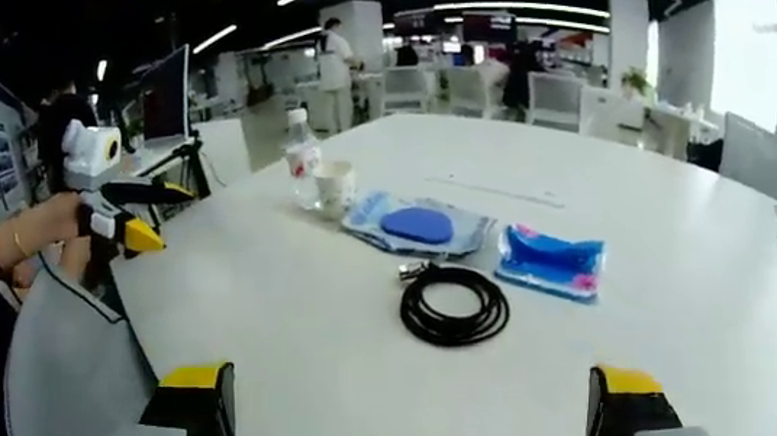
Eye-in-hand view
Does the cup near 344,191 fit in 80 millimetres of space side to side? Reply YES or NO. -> YES
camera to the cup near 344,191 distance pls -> It's about 467 millimetres away.
